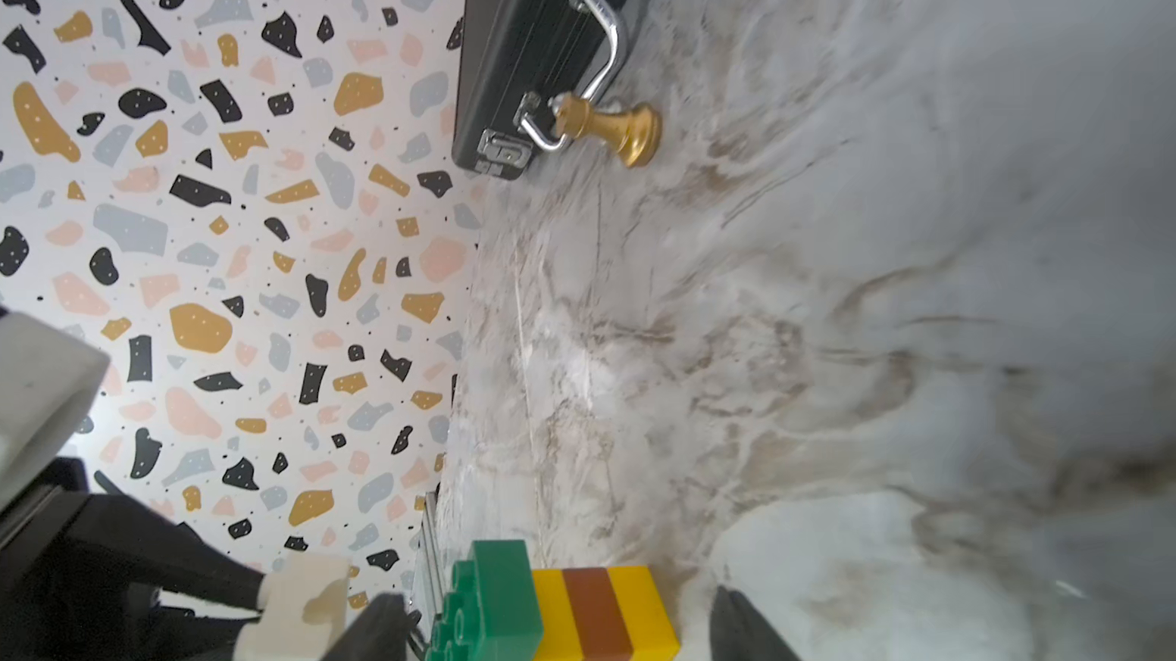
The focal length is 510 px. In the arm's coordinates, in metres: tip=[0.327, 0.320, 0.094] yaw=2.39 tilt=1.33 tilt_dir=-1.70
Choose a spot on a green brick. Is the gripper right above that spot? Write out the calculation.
Green brick: pixel (488, 626)
Spot straight below the gripper: (866, 616)
Error right in the picture ~ -0.071 m
Error up in the picture ~ -0.006 m
Picture right, in the arm's axes = (cos(yaw), sin(yaw)) = (cos(2.39), sin(2.39)) = (-0.731, 0.683)
Picture up, in the arm's axes = (-sin(yaw), cos(yaw)) = (-0.683, -0.731)
Move = error right * picture right + error up * picture up = -0.071 * (-0.731, 0.683) + (-0.006) * (-0.683, -0.731) = (0.056, -0.044) m
Target = tip + move = (0.327, 0.320) + (0.056, -0.044) = (0.383, 0.276) m
Length of the move = sqrt(0.056**2 + (-0.044)**2) = 0.071 m
Lined up (within 0.02 m)? 0.071 >= 0.02, so no
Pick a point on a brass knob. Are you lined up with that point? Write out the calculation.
Brass knob: pixel (629, 131)
Spot straight below the gripper: (866, 616)
Error right in the picture ~ -0.055 m
Error up in the picture ~ 0.188 m
Picture right, in the arm's axes = (cos(yaw), sin(yaw)) = (cos(2.39), sin(2.39)) = (-0.731, 0.683)
Picture up, in the arm's axes = (-sin(yaw), cos(yaw)) = (-0.683, -0.731)
Move = error right * picture right + error up * picture up = -0.055 * (-0.731, 0.683) + 0.188 * (-0.683, -0.731) = (-0.088, -0.175) m
Target = tip + move = (0.327, 0.320) + (-0.088, -0.175) = (0.239, 0.145) m
Length of the move = sqrt((-0.088)**2 + (-0.175)**2) = 0.196 m
Lined up (within 0.02 m)? 0.196 >= 0.02, so no
